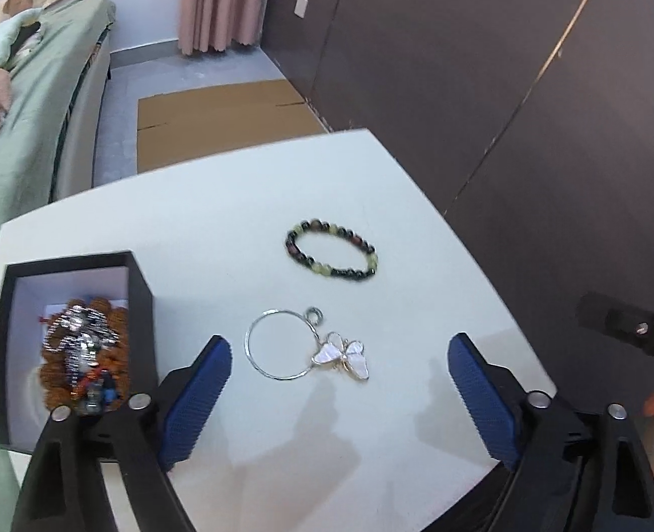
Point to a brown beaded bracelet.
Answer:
(56, 376)

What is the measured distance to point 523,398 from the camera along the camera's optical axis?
6.7cm

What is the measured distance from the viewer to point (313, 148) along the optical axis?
319 millimetres

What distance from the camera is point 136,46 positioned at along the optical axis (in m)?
1.07

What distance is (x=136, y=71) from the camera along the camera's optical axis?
1.10 metres

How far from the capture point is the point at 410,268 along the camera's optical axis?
26.3 centimetres

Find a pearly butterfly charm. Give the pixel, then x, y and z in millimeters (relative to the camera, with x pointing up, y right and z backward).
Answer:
(330, 353), at (-60, 2, -207)

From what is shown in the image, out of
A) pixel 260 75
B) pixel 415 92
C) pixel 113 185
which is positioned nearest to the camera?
pixel 113 185

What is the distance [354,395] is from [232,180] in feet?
0.70

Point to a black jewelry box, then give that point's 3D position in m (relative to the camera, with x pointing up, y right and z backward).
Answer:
(142, 305), at (-0.025, -0.114, -0.166)

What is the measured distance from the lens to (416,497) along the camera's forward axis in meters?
0.16

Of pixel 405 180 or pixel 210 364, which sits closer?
pixel 210 364

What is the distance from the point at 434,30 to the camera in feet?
1.80

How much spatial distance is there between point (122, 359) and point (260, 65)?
1.57 metres

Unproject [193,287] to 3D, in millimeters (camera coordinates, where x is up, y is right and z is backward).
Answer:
(-17, -98, -213)

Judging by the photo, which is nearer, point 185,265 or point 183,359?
point 183,359

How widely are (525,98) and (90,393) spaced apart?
727 mm

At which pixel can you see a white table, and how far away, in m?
(246, 214), 0.256 m

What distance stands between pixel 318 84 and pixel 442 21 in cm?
61.9

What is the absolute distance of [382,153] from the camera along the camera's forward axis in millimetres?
338

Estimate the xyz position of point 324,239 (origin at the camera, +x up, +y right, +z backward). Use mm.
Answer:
(22, -2, -261)
